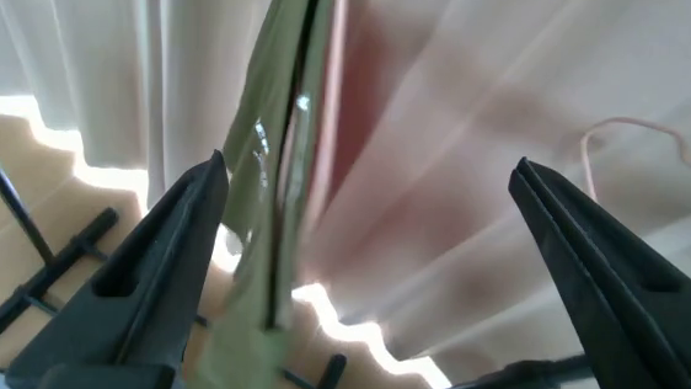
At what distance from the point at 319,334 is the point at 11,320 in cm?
67.9

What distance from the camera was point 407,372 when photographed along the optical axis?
3.563 ft

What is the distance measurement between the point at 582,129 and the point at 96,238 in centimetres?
101.4

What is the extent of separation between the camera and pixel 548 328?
2.433ft

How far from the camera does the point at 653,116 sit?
1.293 ft

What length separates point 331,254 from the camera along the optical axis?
2.743 feet

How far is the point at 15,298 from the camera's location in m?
0.835

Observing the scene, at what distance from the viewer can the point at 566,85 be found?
0.403 m

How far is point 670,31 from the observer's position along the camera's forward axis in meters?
0.335

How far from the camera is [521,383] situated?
0.307m

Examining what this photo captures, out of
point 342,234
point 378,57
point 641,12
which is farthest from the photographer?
point 342,234

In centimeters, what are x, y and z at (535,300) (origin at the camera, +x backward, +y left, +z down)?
(-69.7, -33.1, 18.5)

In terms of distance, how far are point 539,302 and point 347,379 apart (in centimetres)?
54.9

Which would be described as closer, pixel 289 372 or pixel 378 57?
pixel 378 57

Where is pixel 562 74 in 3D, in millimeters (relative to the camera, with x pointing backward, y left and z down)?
(-396, -217, -120)

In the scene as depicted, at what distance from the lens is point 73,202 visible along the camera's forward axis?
958 mm

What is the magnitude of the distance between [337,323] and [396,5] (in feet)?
2.803

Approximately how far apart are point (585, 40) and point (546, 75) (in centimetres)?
4.7

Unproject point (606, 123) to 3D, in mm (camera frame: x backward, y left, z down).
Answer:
(-417, -275, -74)

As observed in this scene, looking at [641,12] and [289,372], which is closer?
[641,12]

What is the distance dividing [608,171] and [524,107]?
0.127 metres

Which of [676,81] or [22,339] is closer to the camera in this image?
[676,81]

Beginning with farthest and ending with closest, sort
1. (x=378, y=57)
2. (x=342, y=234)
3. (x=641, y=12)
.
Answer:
(x=342, y=234) > (x=378, y=57) > (x=641, y=12)
